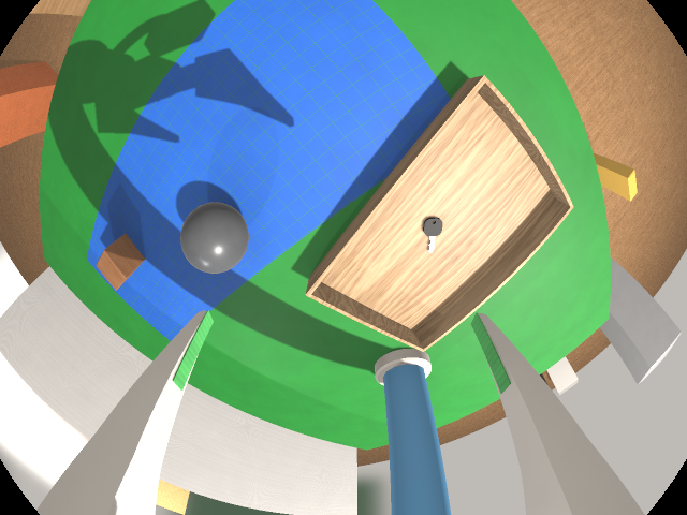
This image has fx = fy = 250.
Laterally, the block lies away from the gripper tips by 282 millimetres to the left.
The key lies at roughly 233 millimetres from the camera.
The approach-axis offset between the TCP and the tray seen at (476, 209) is 153 millimetres.
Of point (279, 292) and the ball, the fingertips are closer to the ball.
